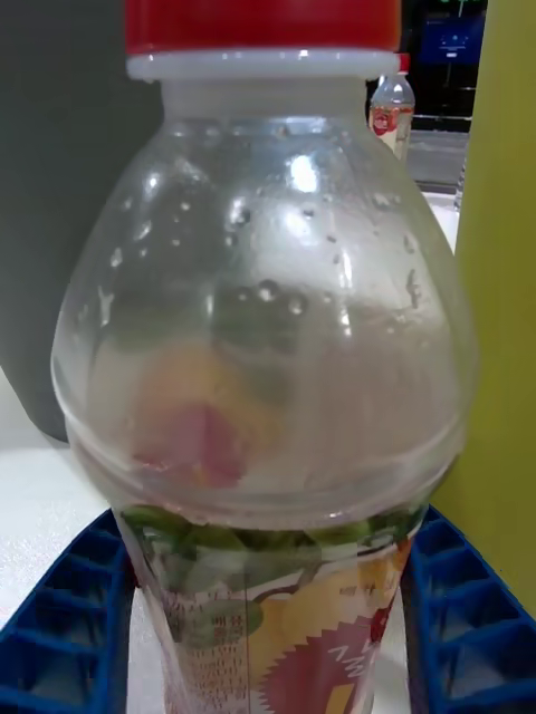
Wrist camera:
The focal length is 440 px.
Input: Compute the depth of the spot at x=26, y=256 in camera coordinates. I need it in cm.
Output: 17.6 centimeters.
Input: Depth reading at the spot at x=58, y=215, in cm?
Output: 16.6 centimeters.
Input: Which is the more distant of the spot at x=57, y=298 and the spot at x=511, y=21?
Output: The spot at x=57, y=298.
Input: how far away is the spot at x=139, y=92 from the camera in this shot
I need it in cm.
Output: 14.7 centimeters.
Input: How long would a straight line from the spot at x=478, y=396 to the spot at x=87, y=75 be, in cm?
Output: 17.2 centimeters.
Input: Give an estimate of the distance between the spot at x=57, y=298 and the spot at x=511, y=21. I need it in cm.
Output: 18.3 centimeters.
